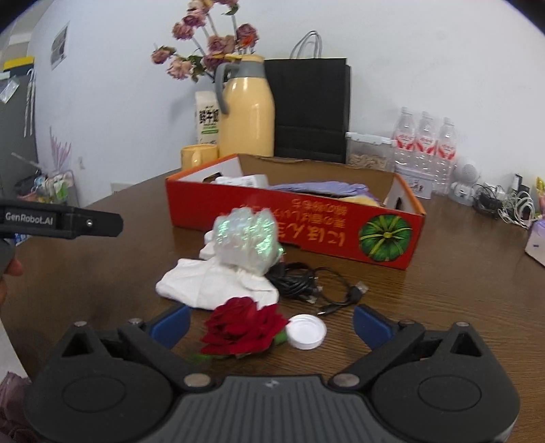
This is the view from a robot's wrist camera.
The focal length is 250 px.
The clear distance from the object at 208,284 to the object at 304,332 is 21 millimeters.
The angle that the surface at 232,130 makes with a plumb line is 0 degrees.
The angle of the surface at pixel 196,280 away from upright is 84 degrees.
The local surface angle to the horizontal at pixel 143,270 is 0 degrees.
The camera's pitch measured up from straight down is 66 degrees.
